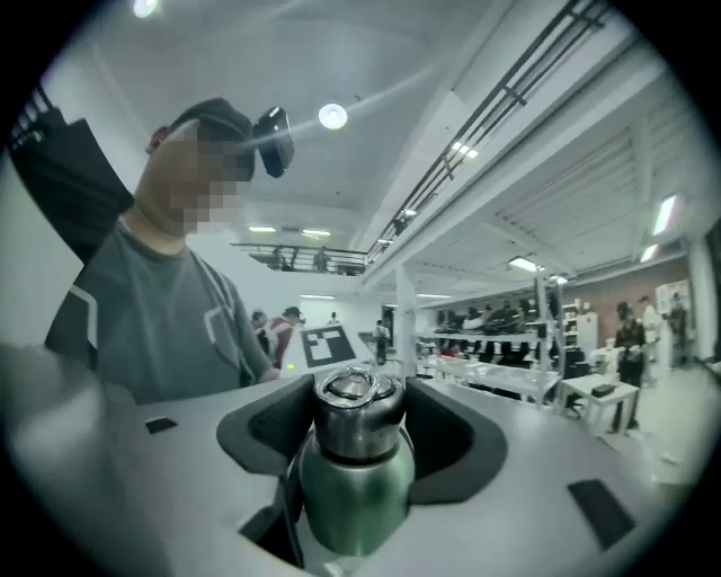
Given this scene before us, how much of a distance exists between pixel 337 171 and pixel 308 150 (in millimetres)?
977

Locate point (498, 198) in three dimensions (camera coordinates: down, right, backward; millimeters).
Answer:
(-926, 1319, -1223)

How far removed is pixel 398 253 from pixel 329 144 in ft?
10.117

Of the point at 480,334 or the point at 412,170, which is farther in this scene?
the point at 412,170

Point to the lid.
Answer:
[357, 401]

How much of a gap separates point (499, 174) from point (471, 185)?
0.360 metres

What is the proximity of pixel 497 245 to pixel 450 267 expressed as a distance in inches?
58.27

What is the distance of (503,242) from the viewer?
8.100ft

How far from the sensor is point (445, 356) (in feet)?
8.954

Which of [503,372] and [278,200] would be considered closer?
[503,372]

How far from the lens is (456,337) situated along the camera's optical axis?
1.798m

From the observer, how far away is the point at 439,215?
201.8cm

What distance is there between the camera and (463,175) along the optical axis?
142.6 cm

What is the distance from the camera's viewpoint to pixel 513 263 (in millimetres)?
2403

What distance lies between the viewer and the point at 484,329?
1511 mm

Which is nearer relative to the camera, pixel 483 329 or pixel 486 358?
pixel 483 329

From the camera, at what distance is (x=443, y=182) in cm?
224.9

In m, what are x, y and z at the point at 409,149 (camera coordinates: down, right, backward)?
(-3.424, 1.160, -3.162)
